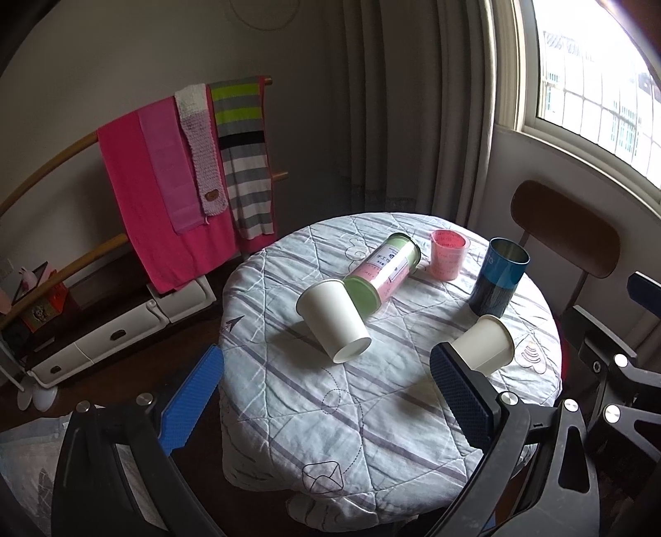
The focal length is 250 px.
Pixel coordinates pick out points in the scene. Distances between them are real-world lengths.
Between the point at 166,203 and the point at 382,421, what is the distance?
1.014 metres

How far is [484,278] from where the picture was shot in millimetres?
299

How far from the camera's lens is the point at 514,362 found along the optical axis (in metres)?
0.257

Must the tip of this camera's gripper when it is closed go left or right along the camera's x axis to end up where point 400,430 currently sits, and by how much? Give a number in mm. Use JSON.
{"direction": "right", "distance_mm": 80}

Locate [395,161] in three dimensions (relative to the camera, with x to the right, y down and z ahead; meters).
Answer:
(0.323, -0.511, 1.061)

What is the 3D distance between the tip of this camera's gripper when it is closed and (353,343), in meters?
0.151

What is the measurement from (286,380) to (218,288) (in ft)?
3.580

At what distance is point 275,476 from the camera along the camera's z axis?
202 millimetres

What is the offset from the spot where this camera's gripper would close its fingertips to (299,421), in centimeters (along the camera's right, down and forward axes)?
(-2.7, 12.6, 11.0)

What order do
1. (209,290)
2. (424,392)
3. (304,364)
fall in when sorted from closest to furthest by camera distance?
(424,392) < (304,364) < (209,290)

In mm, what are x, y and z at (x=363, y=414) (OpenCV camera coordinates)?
(42, 154, 244)

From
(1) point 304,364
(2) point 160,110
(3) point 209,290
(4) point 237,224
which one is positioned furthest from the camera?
(3) point 209,290

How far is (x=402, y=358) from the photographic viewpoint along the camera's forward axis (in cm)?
29.4

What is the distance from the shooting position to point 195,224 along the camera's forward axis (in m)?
0.944

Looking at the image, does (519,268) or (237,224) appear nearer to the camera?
(519,268)

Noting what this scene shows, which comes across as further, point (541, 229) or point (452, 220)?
point (452, 220)

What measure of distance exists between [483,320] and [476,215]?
745 millimetres

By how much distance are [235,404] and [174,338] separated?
1.146 metres

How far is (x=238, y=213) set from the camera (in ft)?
3.408

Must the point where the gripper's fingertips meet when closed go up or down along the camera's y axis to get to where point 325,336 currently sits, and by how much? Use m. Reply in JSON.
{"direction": "down", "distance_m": 0.037}

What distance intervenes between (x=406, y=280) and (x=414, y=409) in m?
0.216

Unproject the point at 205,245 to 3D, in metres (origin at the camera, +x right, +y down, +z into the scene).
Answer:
(-0.517, -0.117, 1.018)

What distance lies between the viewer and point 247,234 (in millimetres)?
1100

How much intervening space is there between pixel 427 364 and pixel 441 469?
0.134 meters

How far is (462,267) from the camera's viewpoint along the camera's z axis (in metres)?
0.387

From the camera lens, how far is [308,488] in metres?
0.187

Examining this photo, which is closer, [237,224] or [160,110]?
[160,110]
